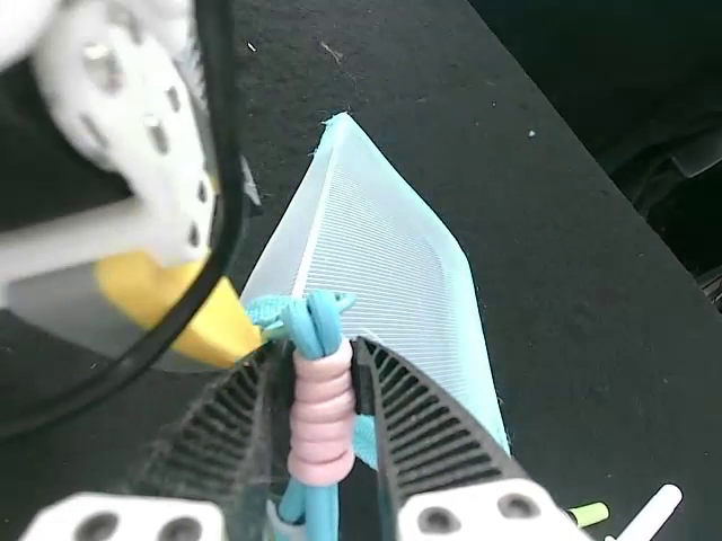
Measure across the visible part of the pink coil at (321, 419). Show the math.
True size: about 2.8 cm
Edge pixels: (320, 485), (322, 358)
Size in pixels = sqrt((322 - 320)^2 + (485 - 358)^2) = 127 px
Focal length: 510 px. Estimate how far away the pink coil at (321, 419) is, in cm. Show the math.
Distance = focal length * true size / size in pixels = 510 * 2.8 / 127 = 11.2 cm
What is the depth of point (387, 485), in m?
0.084
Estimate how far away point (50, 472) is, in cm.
21.2
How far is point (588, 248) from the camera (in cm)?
38.3
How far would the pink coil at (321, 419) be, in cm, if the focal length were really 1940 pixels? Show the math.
Distance = focal length * true size / size in pixels = 1940 * 2.8 / 127 = 42.8 cm
